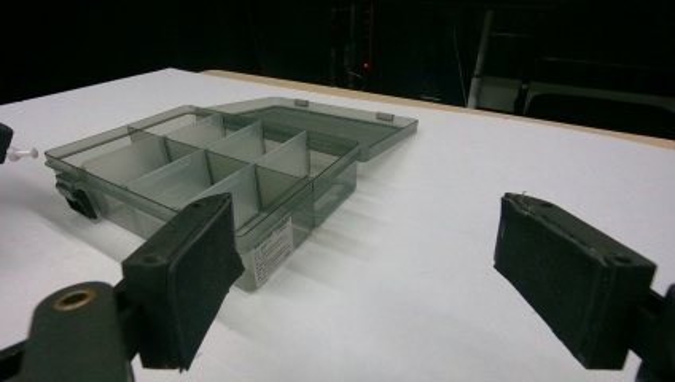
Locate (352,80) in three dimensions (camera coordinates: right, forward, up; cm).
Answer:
(9.6, 200.0, 64.6)

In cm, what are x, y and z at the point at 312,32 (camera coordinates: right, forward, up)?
(-11.8, 175.7, 81.3)

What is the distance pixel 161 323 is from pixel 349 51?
2.03 meters

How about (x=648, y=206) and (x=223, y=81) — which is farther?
(x=223, y=81)

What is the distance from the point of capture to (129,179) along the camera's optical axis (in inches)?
10.09

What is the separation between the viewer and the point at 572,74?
1.46 metres

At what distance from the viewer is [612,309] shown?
0.214ft

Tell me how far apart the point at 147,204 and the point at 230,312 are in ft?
0.25

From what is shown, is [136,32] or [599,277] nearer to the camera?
[599,277]

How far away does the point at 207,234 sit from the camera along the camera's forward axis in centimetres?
7.8

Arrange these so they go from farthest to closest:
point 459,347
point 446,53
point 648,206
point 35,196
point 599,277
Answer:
point 446,53, point 35,196, point 648,206, point 459,347, point 599,277

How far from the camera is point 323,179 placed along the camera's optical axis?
21.9cm

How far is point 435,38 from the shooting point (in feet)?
5.58

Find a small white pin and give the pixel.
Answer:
(24,152)

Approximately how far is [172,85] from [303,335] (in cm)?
52.0

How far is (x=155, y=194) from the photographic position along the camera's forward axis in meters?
0.23

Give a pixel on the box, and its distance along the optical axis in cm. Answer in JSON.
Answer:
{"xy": [207, 171], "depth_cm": 25.8}

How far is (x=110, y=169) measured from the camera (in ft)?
0.80

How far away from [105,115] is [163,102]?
2.84 inches
